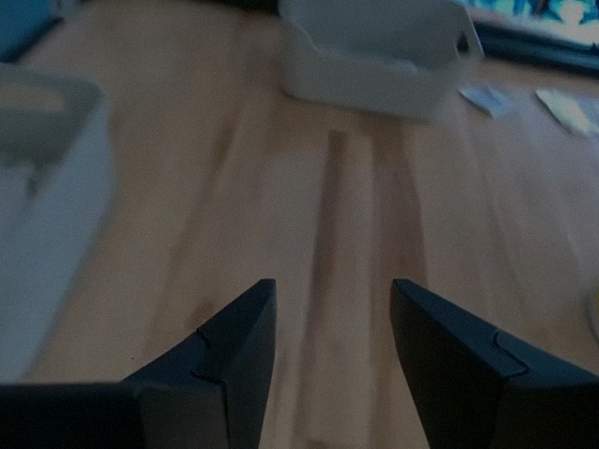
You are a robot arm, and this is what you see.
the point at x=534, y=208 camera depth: 37 centimeters
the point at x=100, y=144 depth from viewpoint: 27 centimeters
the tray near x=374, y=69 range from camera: 38 centimeters
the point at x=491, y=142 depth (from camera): 43 centimeters
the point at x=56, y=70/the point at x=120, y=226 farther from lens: The point at x=56, y=70
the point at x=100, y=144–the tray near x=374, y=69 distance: 25 centimeters
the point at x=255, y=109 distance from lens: 41 centimeters
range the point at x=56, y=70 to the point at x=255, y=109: 20 centimeters
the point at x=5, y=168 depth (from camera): 30 centimeters
